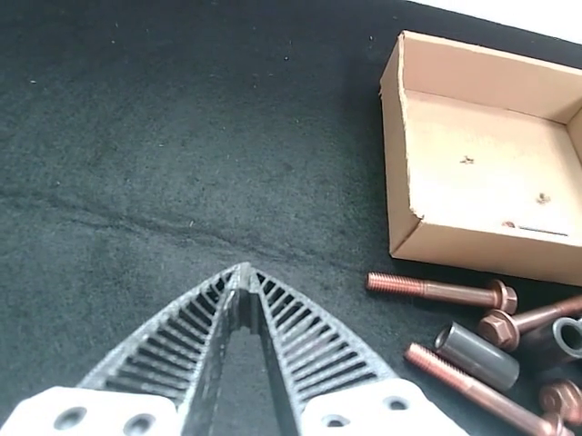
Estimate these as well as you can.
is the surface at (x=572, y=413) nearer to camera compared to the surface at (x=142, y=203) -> yes
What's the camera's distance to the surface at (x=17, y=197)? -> 223 mm
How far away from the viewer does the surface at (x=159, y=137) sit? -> 261 mm
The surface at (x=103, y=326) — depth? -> 186 mm
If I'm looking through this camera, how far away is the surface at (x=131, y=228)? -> 218 mm
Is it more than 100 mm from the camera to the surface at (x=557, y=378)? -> yes
